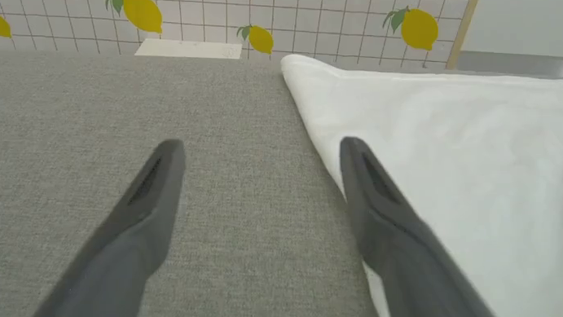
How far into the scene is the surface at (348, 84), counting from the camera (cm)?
33.1 cm

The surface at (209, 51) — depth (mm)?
845 mm

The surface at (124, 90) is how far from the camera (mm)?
309 mm

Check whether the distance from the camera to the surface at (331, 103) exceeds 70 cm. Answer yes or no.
no

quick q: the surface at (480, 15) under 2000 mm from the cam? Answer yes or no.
yes

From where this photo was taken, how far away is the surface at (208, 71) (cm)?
34.3 cm

